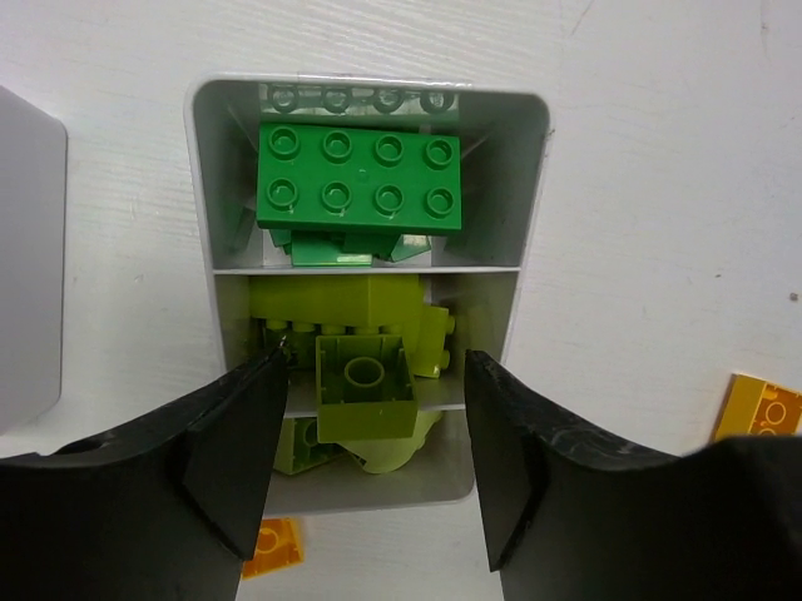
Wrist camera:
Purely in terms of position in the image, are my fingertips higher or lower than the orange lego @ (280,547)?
higher

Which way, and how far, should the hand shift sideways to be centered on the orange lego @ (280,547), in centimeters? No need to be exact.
5 to the left

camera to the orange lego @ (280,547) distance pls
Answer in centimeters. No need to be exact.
25

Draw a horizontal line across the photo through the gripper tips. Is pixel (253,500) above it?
no

